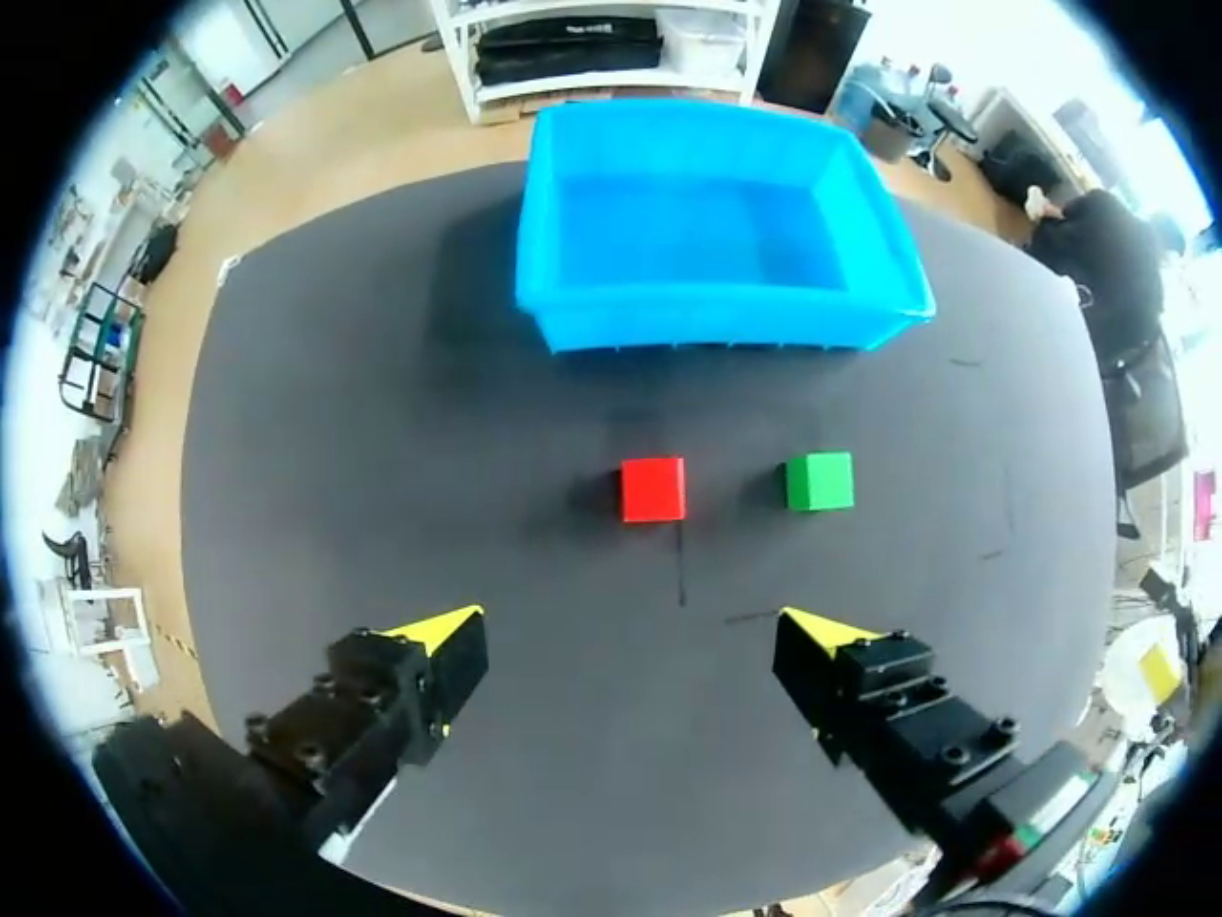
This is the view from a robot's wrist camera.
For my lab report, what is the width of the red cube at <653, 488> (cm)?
To fit around the red cube at <653, 488>, the fingers should spread 3 centimetres.

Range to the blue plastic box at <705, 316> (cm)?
The blue plastic box at <705, 316> has a depth from the camera of 19 centimetres.

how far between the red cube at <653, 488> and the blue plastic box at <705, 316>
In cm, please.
The blue plastic box at <705, 316> lies at a distance from the red cube at <653, 488> of about 9 centimetres.

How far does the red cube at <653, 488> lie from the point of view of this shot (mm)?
The red cube at <653, 488> appears at a camera distance of 195 millimetres.

